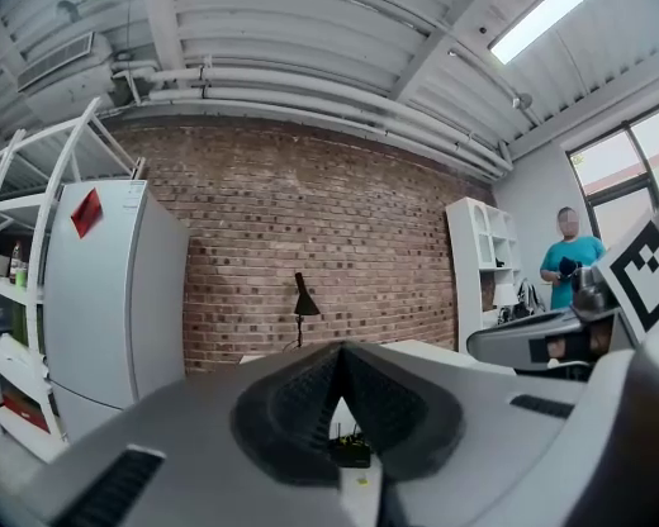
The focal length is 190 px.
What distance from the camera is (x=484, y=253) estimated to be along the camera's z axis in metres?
1.421

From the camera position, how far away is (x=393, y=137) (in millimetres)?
1511

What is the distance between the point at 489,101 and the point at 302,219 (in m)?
2.380

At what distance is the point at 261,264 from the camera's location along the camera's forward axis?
118.1 cm

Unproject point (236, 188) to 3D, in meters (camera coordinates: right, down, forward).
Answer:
(-0.643, -0.508, 1.187)

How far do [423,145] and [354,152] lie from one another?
798 millimetres

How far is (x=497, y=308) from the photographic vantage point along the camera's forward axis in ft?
5.569

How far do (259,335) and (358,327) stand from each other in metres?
0.657

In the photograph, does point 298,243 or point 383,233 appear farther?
point 383,233

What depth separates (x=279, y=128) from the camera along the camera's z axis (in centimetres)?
134.0

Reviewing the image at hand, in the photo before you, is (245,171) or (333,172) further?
(333,172)

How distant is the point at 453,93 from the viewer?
1258 millimetres

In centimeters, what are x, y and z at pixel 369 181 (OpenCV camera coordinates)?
(33.7, -69.6, 151.5)

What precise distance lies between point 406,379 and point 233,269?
4.031ft

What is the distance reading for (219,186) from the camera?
3.784ft

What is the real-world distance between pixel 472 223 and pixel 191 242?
215.6 cm

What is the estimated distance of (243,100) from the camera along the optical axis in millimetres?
1074

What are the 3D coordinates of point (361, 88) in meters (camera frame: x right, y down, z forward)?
(0.277, -1.597, 1.329)

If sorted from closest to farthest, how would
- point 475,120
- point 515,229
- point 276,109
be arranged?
point 276,109 → point 475,120 → point 515,229

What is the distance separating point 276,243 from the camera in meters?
1.226

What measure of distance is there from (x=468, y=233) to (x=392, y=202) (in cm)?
74.9

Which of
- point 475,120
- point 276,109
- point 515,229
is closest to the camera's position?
point 276,109

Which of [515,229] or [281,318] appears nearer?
[281,318]
